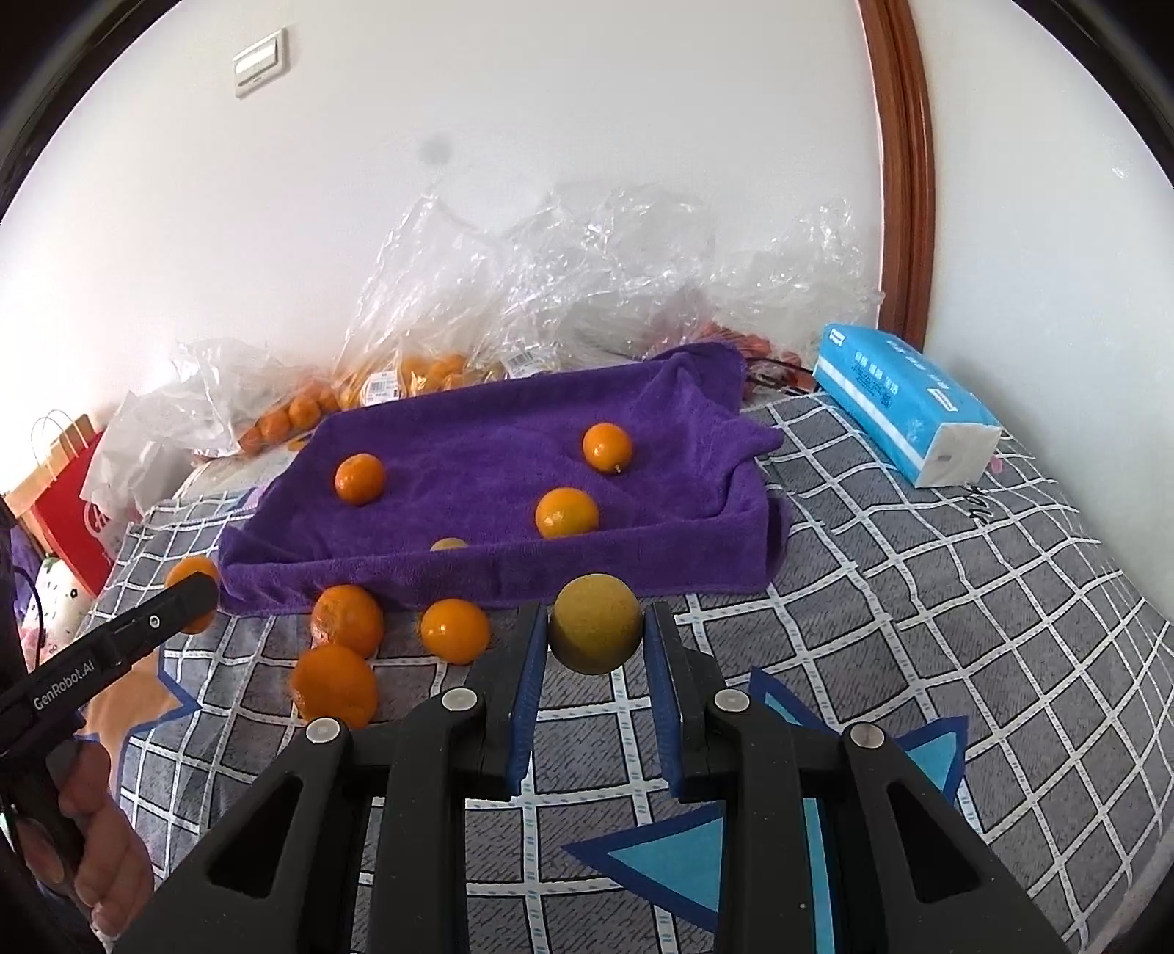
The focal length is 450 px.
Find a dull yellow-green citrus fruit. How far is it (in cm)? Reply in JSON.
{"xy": [596, 622], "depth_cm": 10.6}
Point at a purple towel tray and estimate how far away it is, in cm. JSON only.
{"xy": [470, 580], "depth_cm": 21.4}
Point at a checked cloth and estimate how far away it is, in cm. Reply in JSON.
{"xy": [954, 588], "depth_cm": 18.8}
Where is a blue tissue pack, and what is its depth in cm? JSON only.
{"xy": [907, 401], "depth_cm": 24.6}
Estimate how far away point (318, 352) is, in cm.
49.1
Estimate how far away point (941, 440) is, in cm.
22.4
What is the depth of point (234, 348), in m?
0.344
